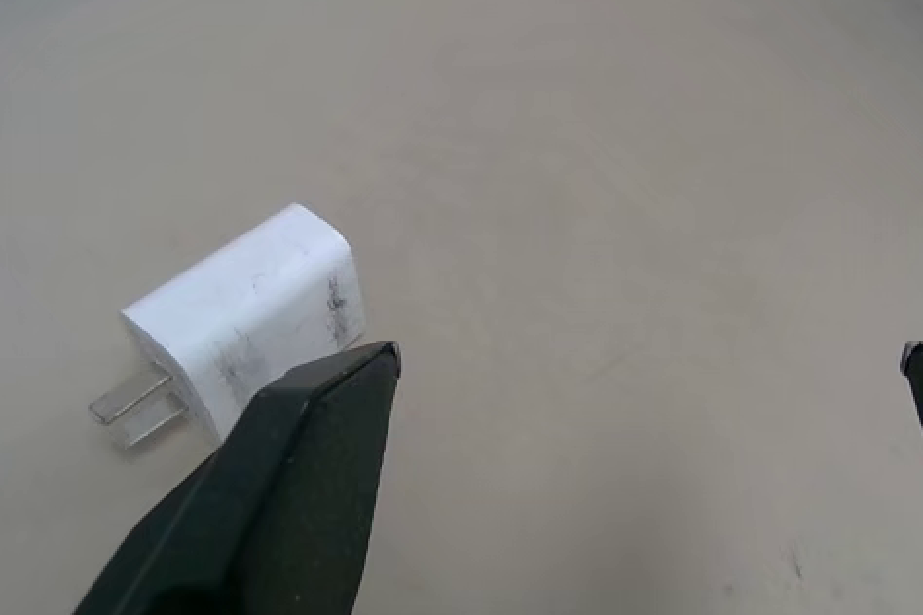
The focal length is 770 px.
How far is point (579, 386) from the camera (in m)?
0.185
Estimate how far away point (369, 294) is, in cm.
19.5
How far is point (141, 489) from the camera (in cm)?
15.8
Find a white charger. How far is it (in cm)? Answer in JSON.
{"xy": [246, 316], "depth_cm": 14.8}
